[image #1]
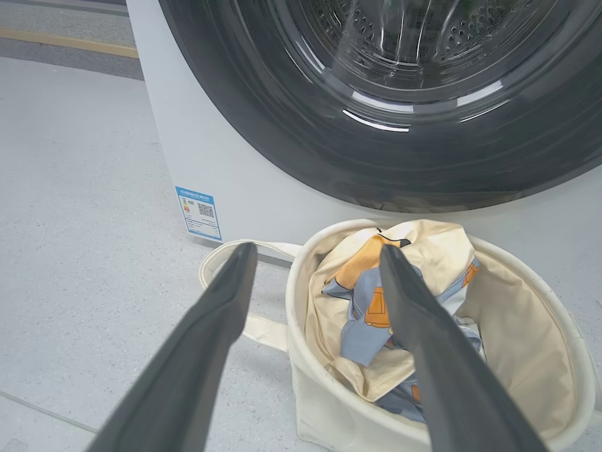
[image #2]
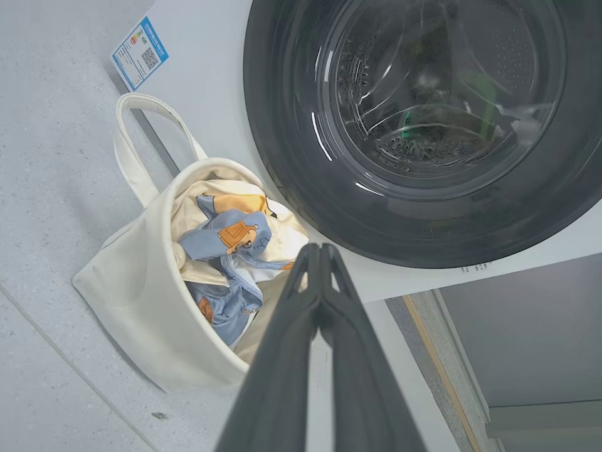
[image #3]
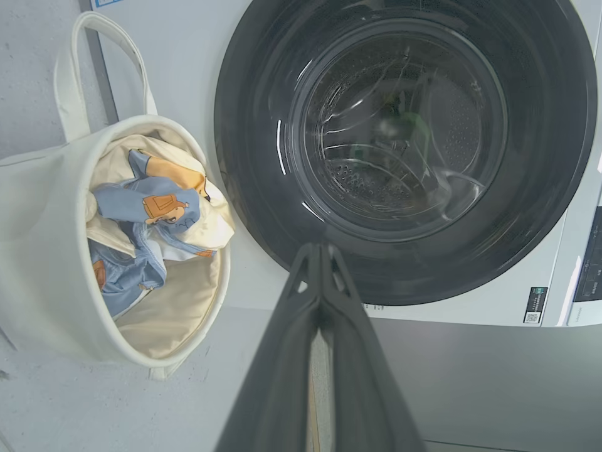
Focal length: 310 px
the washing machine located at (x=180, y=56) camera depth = 0.457 m
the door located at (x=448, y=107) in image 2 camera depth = 0.409 m
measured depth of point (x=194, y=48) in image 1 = 0.304 m
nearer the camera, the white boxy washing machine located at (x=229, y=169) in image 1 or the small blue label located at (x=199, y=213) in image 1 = the white boxy washing machine
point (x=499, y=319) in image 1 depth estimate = 0.386 m
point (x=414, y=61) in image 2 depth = 0.409 m
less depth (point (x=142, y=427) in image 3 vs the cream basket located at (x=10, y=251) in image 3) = the cream basket located at (x=10, y=251) in image 3
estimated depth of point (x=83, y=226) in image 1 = 0.664 m
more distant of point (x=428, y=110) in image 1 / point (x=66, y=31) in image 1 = point (x=66, y=31) in image 1
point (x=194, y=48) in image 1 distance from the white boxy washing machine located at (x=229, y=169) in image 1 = 0.179 m
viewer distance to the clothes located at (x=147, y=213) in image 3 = 0.331 m
